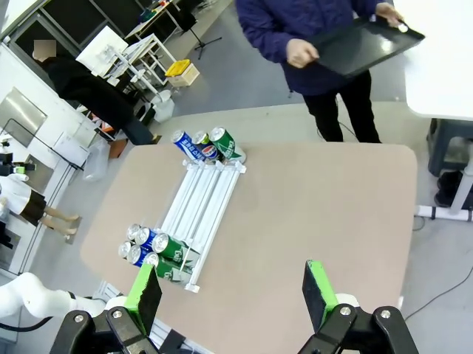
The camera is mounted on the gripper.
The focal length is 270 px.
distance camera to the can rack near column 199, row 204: 31.6 inches
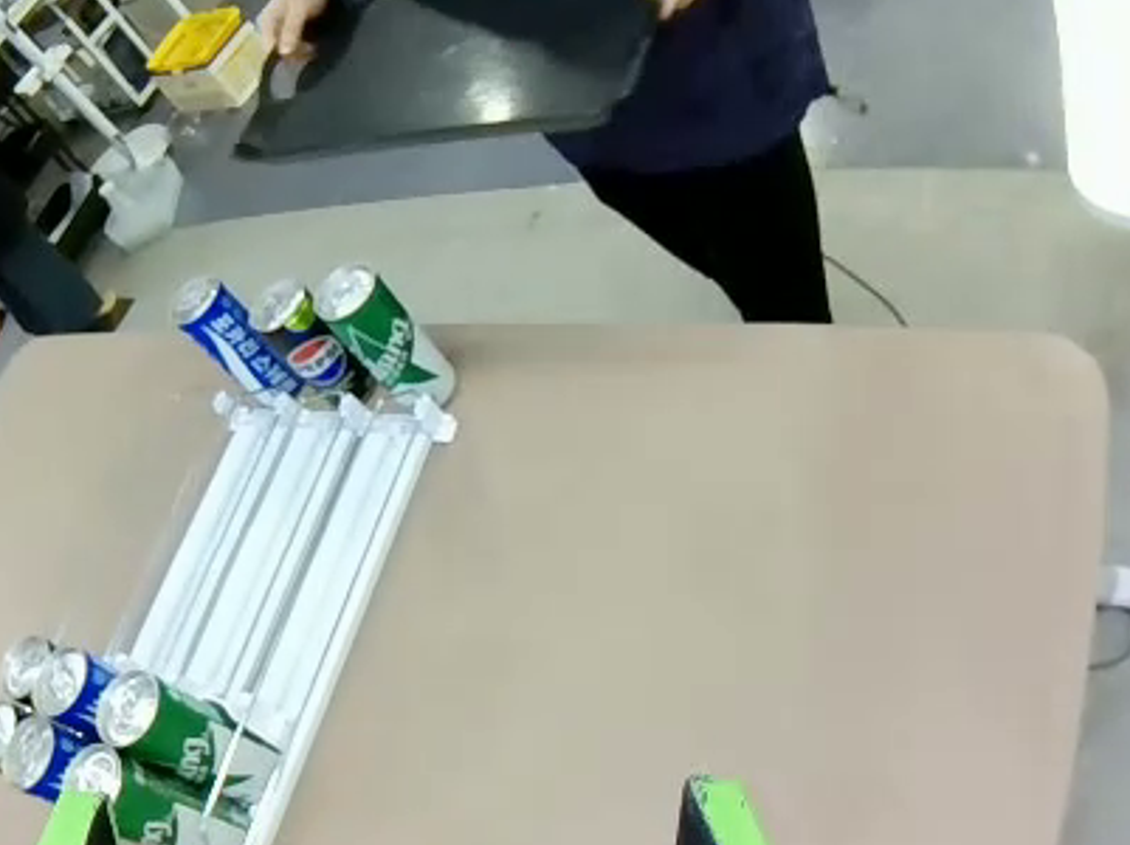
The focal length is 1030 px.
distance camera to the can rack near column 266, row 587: 31.3 inches
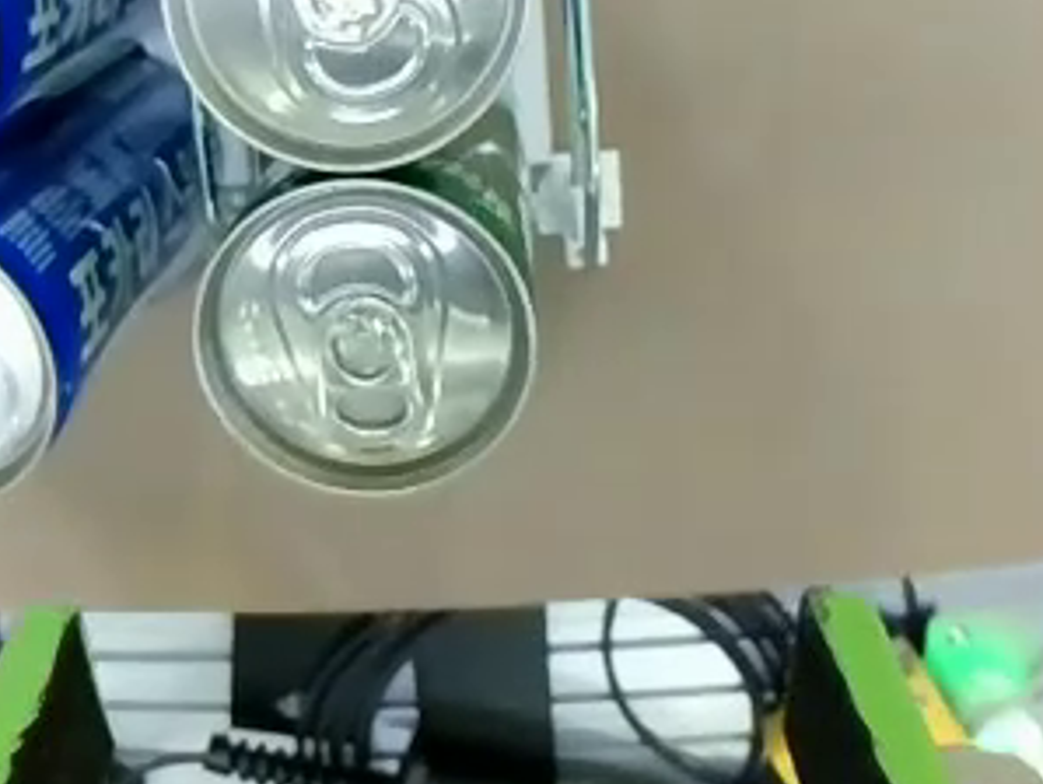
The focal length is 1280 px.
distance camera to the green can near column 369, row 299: 7.4 inches
